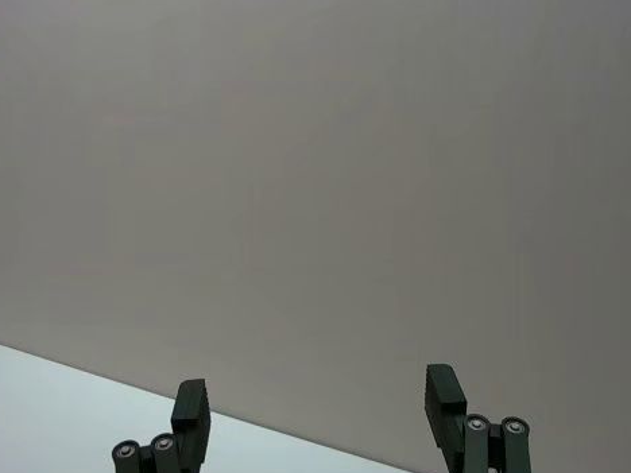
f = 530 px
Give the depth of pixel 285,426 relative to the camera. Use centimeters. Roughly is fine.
55 cm
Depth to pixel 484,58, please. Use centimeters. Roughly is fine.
39 cm
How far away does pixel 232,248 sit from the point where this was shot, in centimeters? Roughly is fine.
53 cm
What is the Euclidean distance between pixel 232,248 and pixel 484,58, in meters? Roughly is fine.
0.29 m
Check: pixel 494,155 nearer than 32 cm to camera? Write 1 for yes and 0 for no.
0
